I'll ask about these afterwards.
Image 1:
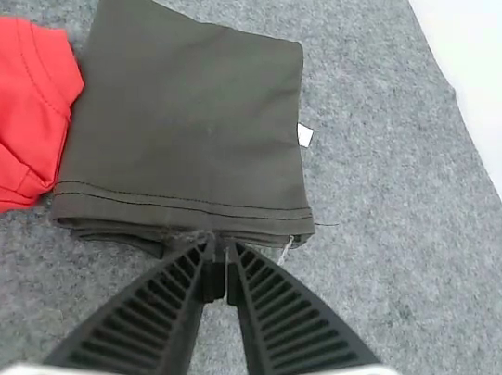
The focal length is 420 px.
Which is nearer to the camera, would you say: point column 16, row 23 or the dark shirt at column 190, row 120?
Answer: Point column 16, row 23.
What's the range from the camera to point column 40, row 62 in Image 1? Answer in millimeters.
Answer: 215 mm.
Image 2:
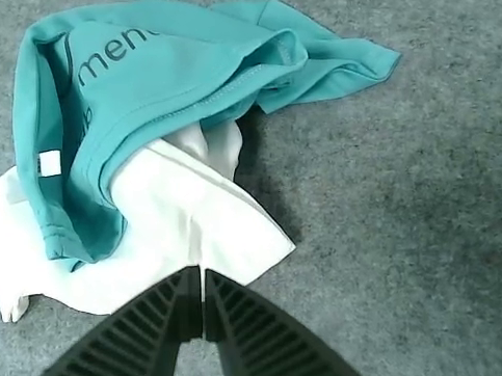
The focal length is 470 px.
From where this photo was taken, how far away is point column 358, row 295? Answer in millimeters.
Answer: 286 mm.
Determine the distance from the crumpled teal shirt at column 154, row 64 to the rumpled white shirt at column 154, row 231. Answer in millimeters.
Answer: 95 mm.
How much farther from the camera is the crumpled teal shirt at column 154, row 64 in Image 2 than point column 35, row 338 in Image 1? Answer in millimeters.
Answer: 65 mm.
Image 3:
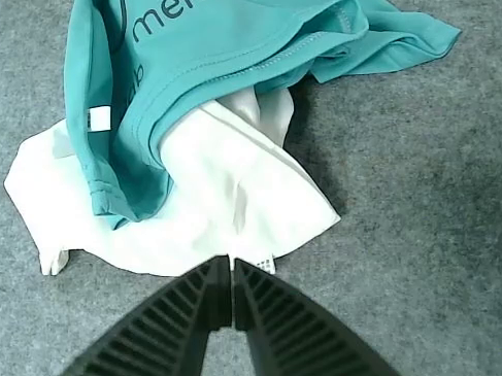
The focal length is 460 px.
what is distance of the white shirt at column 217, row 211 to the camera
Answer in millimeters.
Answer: 267 mm.
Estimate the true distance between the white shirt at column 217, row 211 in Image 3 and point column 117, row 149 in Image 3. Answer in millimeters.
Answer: 76 mm.
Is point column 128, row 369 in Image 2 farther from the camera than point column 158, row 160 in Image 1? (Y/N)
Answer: N.
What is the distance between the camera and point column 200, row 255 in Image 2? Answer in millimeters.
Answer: 278 mm.
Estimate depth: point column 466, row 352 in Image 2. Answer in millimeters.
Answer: 267 mm.
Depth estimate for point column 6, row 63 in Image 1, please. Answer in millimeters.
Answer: 208 mm.
